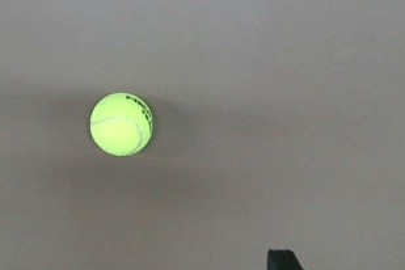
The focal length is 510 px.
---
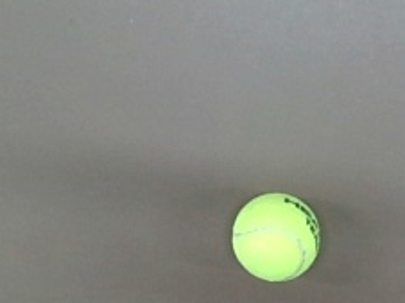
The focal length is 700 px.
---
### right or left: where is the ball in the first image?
Left

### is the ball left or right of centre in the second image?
Right

